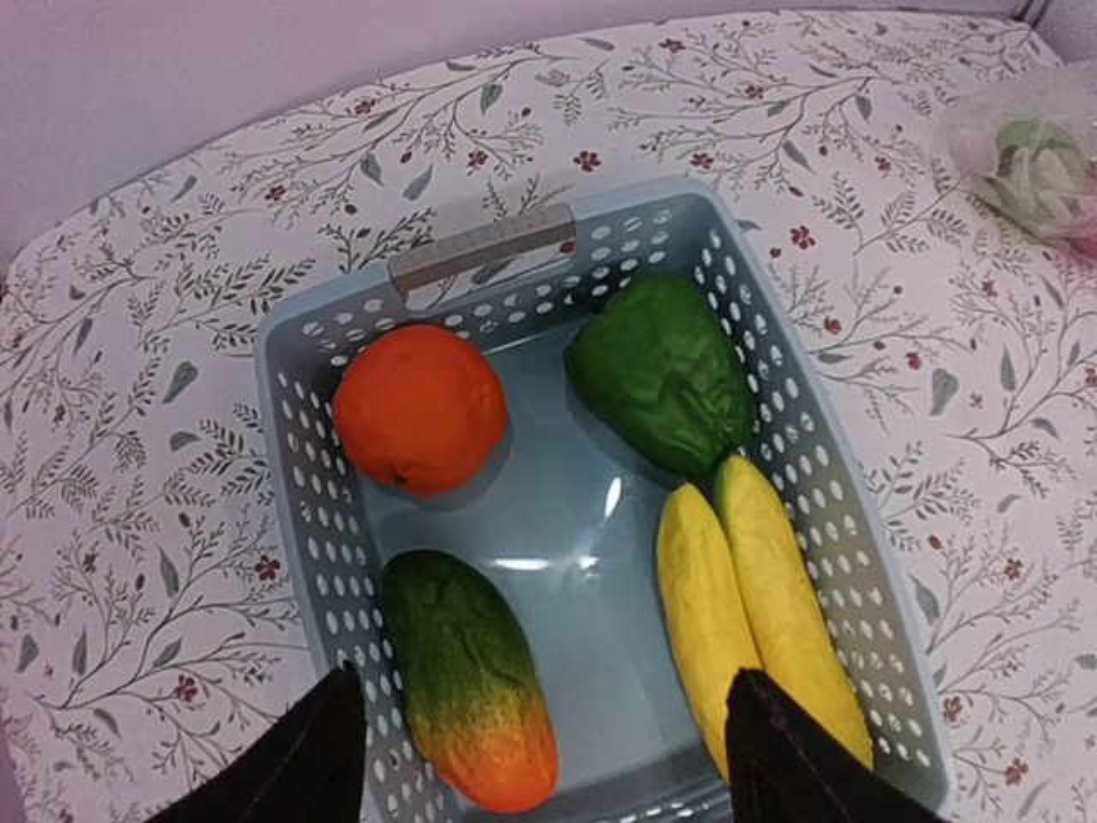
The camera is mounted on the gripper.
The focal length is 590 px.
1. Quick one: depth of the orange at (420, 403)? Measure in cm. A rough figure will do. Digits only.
23
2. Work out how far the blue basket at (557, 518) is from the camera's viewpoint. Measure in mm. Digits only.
277
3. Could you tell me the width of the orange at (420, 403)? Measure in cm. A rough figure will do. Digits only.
7
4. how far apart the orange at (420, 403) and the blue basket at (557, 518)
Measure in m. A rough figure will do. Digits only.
0.09
